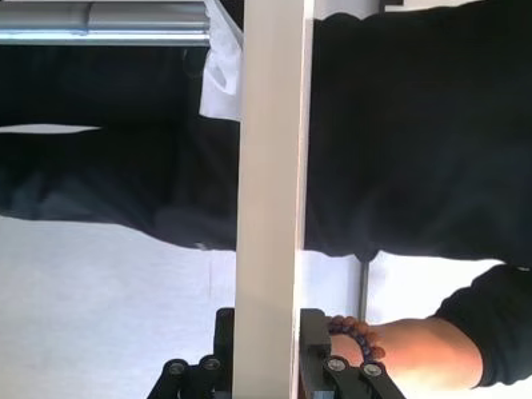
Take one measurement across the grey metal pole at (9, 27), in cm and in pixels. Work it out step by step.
Actual size ≈ 2.6 cm
Opposite edges: (9, 2), (9, 42)
Size in the image = 42 − 2 = 40 px
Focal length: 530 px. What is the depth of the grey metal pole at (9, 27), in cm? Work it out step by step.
Depth = focal length × actual size ÷ size in the image = 530 × 2.6 ÷ 40 = 34.5 cm
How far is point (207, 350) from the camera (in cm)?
126.0
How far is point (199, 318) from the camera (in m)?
1.268
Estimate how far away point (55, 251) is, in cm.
132.5
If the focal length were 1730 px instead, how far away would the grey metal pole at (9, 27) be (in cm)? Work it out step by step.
Depth = focal length × actual size ÷ size in the image = 1730 × 2.6 ÷ 40 = 112.5 cm
